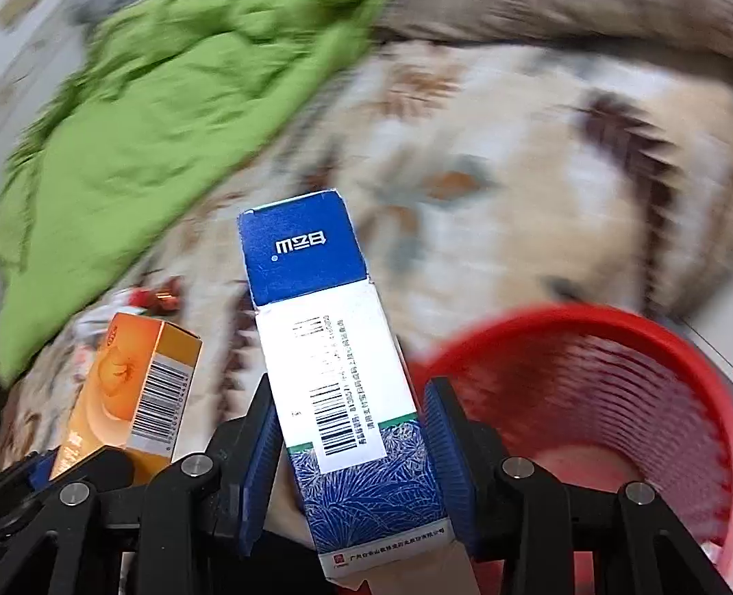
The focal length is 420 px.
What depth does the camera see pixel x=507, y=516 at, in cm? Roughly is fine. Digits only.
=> 7
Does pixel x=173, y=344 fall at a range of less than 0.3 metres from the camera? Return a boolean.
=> true
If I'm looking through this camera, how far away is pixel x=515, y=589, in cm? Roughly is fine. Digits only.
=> 5
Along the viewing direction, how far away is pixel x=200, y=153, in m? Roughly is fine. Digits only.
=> 0.68
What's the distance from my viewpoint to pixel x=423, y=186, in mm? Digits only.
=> 343
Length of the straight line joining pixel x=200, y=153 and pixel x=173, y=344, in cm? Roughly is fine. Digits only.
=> 62
